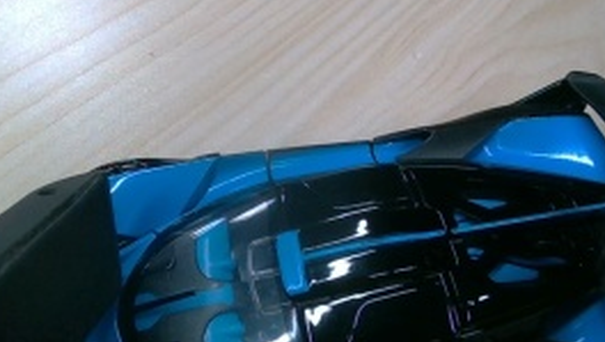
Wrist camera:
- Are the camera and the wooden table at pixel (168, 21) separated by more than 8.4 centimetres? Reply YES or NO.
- YES
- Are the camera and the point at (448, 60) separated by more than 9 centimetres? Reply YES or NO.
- YES
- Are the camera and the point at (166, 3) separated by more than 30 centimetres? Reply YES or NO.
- NO
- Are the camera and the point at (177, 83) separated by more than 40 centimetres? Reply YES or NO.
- NO
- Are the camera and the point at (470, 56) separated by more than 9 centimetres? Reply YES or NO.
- YES
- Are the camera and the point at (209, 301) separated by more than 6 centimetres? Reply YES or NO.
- YES
